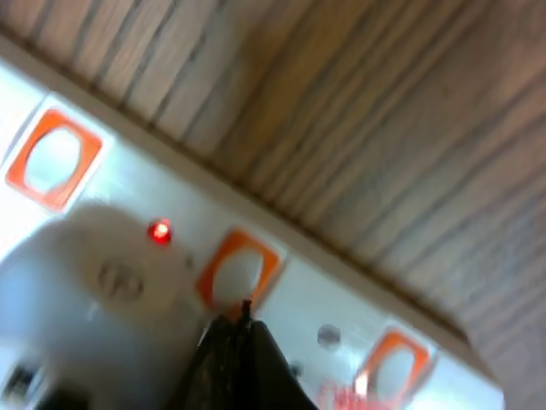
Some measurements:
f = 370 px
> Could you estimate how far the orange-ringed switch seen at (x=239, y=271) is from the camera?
about 9.9 cm
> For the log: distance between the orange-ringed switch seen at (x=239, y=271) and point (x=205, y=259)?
about 1.0 cm
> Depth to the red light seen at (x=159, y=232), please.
about 9.4 cm
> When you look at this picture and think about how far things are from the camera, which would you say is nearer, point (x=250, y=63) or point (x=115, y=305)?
point (x=115, y=305)
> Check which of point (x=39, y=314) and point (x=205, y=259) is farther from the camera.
point (x=205, y=259)
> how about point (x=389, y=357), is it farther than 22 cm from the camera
no
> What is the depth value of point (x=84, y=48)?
about 9.9 cm
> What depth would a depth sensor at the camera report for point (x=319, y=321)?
about 10.6 cm
